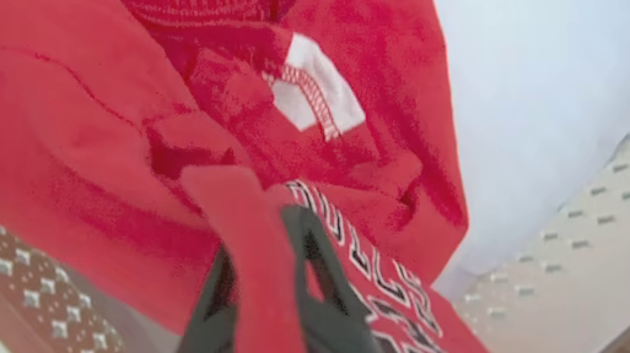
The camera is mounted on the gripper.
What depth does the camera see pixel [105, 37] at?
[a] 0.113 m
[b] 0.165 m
[b] 0.165 m
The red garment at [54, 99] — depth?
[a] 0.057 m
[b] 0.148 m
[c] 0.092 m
[b] 0.148 m
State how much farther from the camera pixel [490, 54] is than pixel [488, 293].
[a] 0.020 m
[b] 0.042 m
[b] 0.042 m
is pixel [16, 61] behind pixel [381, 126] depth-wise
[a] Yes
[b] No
[b] No
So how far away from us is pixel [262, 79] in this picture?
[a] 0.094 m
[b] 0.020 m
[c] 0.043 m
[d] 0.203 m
[d] 0.203 m
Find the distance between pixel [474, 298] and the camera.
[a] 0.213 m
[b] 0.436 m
[a] 0.213 m
